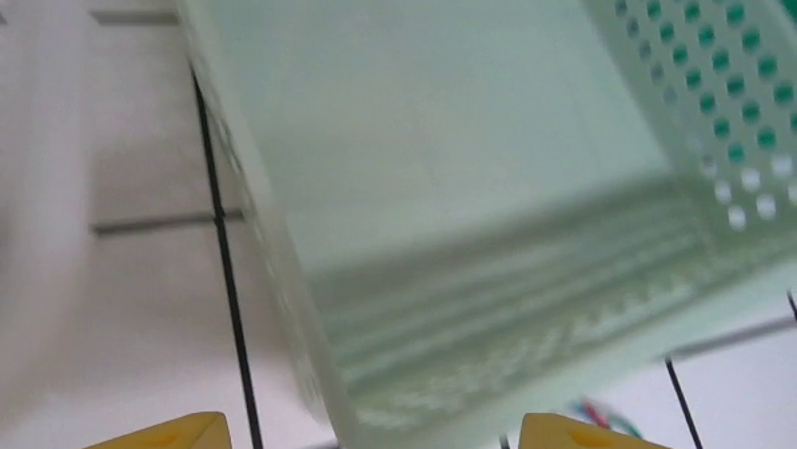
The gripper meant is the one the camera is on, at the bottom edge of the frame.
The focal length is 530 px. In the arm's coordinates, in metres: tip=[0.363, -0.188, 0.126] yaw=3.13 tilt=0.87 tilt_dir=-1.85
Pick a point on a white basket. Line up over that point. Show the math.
White basket: pixel (15, 169)
Where the gripper would land: (330, 439)
Offset right in the image: about -0.107 m
Offset up in the image: about 0.098 m
Image right, in the arm's axes = (cos(yaw), sin(yaw)) = (cos(3.13), sin(3.13)) = (-1.000, 0.012)
Image up, in the arm's axes = (-sin(yaw), cos(yaw)) = (-0.012, -1.000)
Move = offset right * image right + offset up * image up = -0.107 * (-1.000, 0.012) + 0.098 * (-0.012, -1.000) = (0.106, -0.099) m
Target = tip + move = (0.363, -0.188) + (0.106, -0.099) = (0.469, -0.287) m
Distance to move = sqrt(0.106^2 + (-0.099)^2) = 0.145 m
Already lined up (within 0.02 m)? 0.145 >= 0.02, so no
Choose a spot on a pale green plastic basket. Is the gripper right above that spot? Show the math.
Pale green plastic basket: pixel (493, 234)
Where the gripper would land: (330, 439)
Offset right in the image: about 0.095 m
Offset up in the image: about 0.093 m
Image right, in the arm's axes = (cos(yaw), sin(yaw)) = (cos(3.13), sin(3.13)) = (-1.000, 0.012)
Image up, in the arm's axes = (-sin(yaw), cos(yaw)) = (-0.012, -1.000)
Move = offset right * image right + offset up * image up = 0.095 * (-1.000, 0.012) + 0.093 * (-0.012, -1.000) = (-0.096, -0.092) m
Target = tip + move = (0.363, -0.188) + (-0.096, -0.092) = (0.267, -0.280) m
Distance to move = sqrt((-0.096)^2 + (-0.092)^2) = 0.133 m
Lined up (within 0.02 m)? 0.133 >= 0.02, so no
